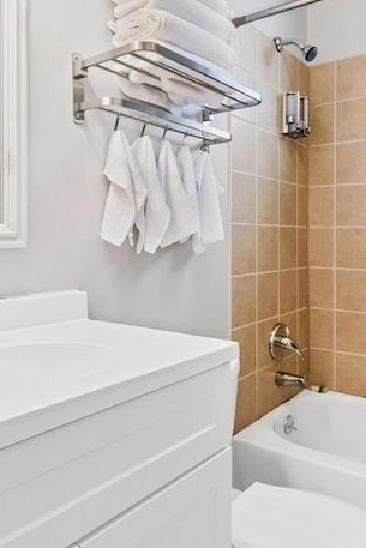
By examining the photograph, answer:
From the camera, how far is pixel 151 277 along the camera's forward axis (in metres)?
1.51

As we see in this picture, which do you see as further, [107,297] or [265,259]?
[265,259]

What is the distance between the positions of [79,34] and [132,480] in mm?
1026

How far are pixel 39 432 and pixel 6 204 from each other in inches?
24.9

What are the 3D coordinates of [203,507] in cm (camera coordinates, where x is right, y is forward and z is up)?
(4, 93, -41)

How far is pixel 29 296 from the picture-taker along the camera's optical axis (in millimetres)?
1139

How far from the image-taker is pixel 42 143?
1177 mm

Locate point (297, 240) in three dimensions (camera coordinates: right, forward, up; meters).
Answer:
(0.53, 2.36, 0.16)

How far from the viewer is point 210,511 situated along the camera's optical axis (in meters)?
0.95

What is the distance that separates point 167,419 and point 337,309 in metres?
1.76

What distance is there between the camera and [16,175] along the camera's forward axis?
1.12 meters

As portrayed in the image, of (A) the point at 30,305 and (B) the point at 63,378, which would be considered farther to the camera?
(A) the point at 30,305

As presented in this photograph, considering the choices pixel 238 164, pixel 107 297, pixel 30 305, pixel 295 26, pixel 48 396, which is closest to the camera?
pixel 48 396

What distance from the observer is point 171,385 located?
0.81 metres

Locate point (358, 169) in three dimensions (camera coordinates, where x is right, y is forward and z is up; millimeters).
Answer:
(808, 2294, 485)

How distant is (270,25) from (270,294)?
1140 millimetres

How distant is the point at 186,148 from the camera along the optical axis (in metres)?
1.52

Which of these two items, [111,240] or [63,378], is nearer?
[63,378]

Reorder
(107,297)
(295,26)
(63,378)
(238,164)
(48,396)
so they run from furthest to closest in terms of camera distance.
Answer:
(295,26)
(238,164)
(107,297)
(63,378)
(48,396)

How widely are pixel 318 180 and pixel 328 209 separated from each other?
15 centimetres

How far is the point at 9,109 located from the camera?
1.10m

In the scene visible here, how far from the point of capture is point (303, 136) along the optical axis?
2289 mm

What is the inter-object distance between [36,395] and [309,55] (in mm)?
2023
